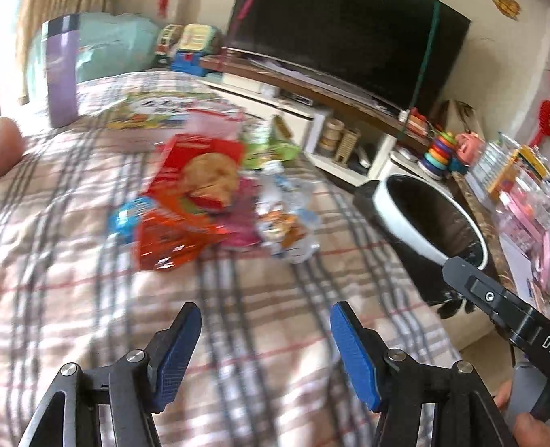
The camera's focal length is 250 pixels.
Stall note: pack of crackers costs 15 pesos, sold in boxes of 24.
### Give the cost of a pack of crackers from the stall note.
15 pesos

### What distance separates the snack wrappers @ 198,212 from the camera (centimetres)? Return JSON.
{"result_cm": 16.7}

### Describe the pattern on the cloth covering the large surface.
The cloth has a plaid pattern of dark stripes with rows of purplish markings on a pale background.

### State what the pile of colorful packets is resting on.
The packets are resting on a patterned cloth.

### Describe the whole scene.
A pile of colorful, shiny wrappers or packets lies on a cloth-covered surface in a cluttered room. Behind it are a large dark screen on a shelf, a black bin with a white rim and various toys and small items. Black gripper fingers with blue pads reach in from the bottom.

